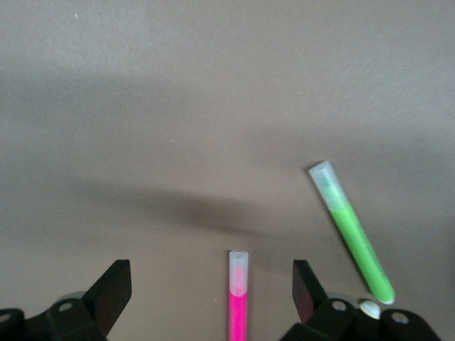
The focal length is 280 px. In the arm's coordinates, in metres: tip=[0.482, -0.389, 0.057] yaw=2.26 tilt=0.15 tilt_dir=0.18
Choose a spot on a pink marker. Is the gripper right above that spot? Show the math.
Pink marker: at (237, 257)
Where the gripper would land: (222, 231)
Offset right in the image ≈ 0.013 m
Offset up in the image ≈ -0.022 m
Image right, in the arm's axes = (cos(yaw), sin(yaw)) = (cos(2.26), sin(2.26)) = (-0.636, 0.772)
Image up, in the arm's axes = (-sin(yaw), cos(yaw)) = (-0.772, -0.636)
Move = offset right * image right + offset up * image up = 0.013 * (-0.636, 0.772) + (-0.022) * (-0.772, -0.636) = (0.009, 0.024) m
Goal = tip + move = (0.482, -0.389) + (0.009, 0.024) = (0.491, -0.365) m
Length of the move = sqrt(0.009^2 + 0.024^2) = 0.026 m
Lined up (within 0.02 m)? 0.026 >= 0.02, so no
